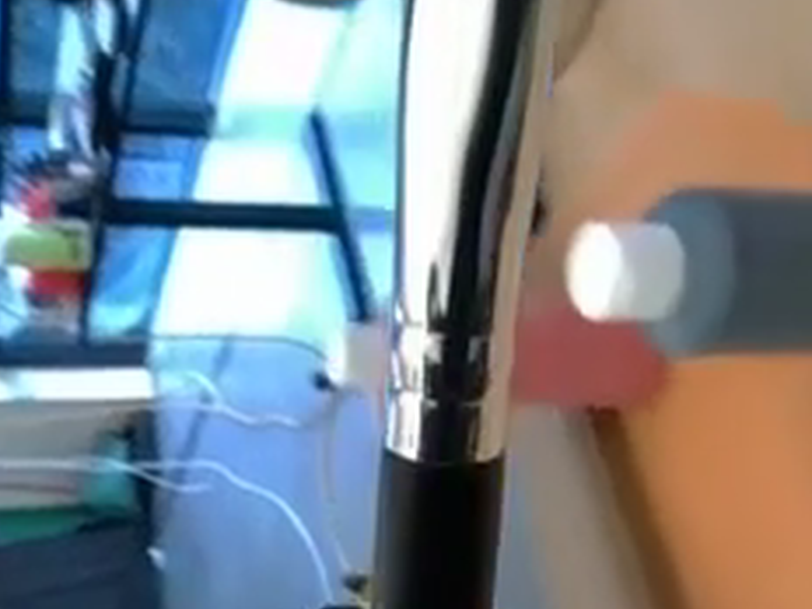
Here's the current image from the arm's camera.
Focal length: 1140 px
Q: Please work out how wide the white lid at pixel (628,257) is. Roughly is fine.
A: ~3 cm
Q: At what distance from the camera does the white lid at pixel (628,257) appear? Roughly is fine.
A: ~31 cm
